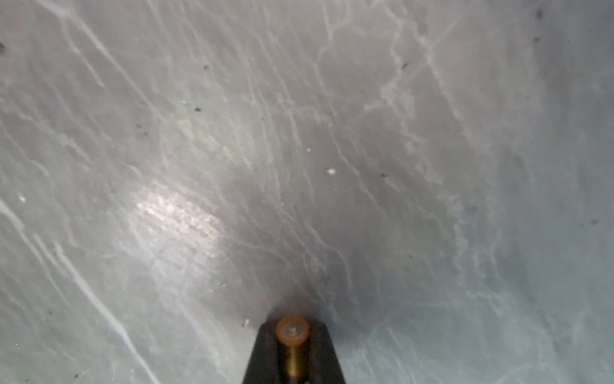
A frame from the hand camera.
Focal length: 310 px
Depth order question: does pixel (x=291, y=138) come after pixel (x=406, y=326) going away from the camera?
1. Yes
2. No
2

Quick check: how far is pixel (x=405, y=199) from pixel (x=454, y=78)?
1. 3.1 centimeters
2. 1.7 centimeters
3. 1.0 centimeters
1

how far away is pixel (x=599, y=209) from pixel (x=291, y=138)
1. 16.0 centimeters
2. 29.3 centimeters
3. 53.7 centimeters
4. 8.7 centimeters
4

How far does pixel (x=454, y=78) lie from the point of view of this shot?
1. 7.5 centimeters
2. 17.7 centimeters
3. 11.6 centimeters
1

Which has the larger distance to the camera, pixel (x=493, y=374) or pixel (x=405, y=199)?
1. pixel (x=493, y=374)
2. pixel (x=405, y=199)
1

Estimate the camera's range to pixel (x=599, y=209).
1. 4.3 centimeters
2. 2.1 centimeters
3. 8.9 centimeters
3

